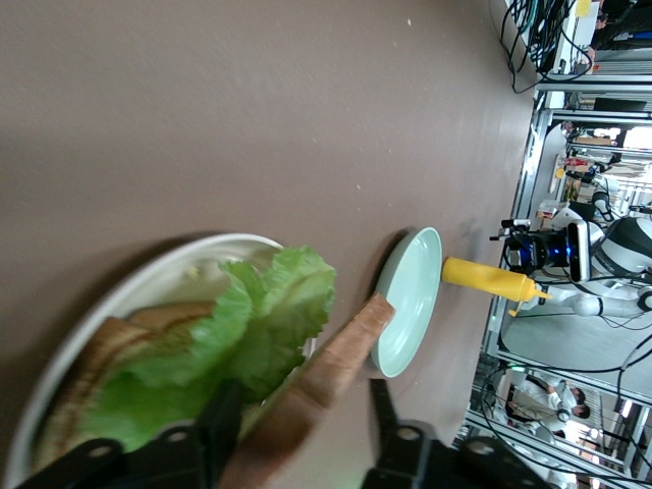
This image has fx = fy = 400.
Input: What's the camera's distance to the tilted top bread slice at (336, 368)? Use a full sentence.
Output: The range from the camera to the tilted top bread slice at (336, 368) is 150 millimeters.
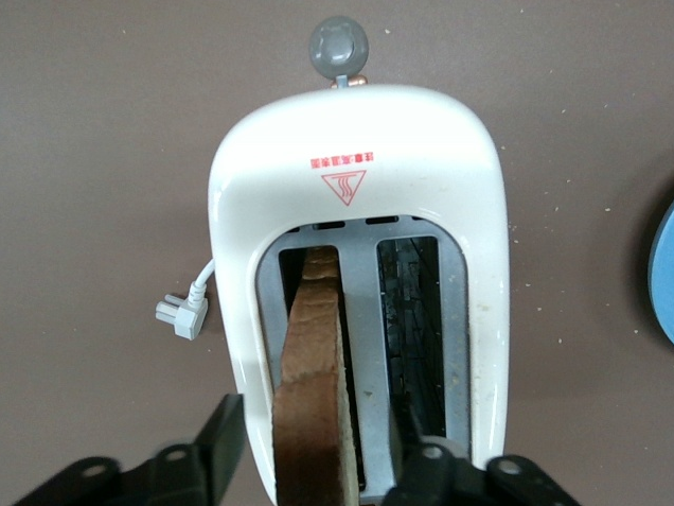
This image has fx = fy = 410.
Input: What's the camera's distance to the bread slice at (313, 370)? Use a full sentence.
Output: The range from the camera to the bread slice at (313, 370) is 130 millimeters.
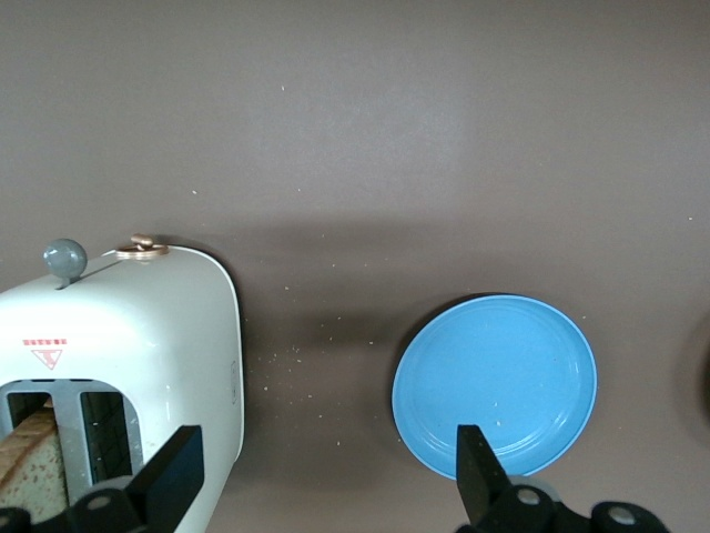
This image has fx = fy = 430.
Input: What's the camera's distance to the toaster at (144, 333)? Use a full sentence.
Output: The range from the camera to the toaster at (144, 333) is 252 millimeters.
